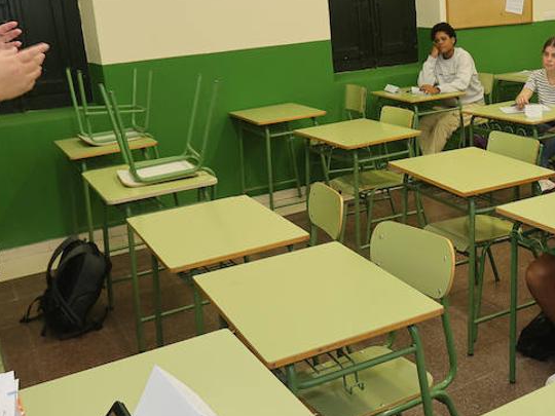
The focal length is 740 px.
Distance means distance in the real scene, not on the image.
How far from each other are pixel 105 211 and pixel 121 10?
1.39 m

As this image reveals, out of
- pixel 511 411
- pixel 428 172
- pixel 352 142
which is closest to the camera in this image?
pixel 511 411

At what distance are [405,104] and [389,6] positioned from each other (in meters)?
0.99

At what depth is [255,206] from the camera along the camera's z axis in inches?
119

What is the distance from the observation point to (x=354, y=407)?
6.69 ft

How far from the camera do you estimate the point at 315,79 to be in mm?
5509

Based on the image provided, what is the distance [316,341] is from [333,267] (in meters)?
0.48

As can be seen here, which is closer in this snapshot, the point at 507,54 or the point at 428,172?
the point at 428,172

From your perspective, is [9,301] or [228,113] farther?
[228,113]

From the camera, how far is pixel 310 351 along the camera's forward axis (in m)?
1.78

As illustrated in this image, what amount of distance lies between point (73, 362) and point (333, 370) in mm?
1888

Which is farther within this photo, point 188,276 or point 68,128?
point 68,128

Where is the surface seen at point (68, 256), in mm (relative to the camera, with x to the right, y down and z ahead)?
(-998, 232, 3807)

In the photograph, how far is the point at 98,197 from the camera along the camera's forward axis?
4.98 meters

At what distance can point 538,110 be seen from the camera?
4507 millimetres

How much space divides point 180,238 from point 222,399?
124 centimetres

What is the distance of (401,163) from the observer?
3.52 m

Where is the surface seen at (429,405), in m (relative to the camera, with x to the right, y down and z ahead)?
(0.41, 0.54, 2.00)

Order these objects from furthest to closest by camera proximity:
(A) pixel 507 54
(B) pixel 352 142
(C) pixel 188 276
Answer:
(A) pixel 507 54 > (B) pixel 352 142 > (C) pixel 188 276

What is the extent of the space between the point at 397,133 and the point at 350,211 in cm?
95

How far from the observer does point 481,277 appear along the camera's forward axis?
10.9ft

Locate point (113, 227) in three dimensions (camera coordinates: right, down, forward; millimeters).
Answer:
(-1046, 124, 5053)

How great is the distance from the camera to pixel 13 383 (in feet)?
4.91
